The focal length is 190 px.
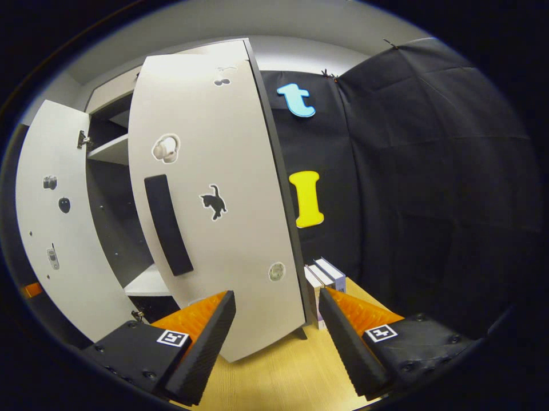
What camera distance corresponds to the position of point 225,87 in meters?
0.28

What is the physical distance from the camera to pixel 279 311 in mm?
355

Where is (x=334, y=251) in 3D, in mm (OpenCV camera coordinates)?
(333, 285, 938)

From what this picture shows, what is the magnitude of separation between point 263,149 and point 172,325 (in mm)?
329

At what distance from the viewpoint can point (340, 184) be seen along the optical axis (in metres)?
0.93

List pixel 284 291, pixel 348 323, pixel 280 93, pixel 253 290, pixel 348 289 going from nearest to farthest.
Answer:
pixel 348 323 → pixel 253 290 → pixel 284 291 → pixel 348 289 → pixel 280 93

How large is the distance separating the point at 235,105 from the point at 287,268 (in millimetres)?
388

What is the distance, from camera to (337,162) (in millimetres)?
918

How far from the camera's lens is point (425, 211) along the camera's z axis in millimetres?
633

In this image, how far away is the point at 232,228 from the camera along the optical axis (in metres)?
0.30

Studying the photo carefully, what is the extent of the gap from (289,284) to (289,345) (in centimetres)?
31.7

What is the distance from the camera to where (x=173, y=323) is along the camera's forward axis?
74 mm

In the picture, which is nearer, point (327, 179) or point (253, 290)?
point (253, 290)

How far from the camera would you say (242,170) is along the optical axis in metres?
0.31

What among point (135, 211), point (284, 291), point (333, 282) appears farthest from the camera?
point (135, 211)

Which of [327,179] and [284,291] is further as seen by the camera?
[327,179]

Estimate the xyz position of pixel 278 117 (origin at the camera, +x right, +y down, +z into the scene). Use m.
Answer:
(0.021, -0.488, 0.803)

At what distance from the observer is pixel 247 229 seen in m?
0.32

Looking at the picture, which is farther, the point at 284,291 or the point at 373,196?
the point at 373,196

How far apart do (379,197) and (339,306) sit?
94.9 centimetres

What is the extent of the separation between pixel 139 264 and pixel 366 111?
132.3 centimetres

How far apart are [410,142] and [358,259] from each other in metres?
0.83

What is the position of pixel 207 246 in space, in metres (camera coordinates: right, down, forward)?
(-0.107, 0.075, 0.275)
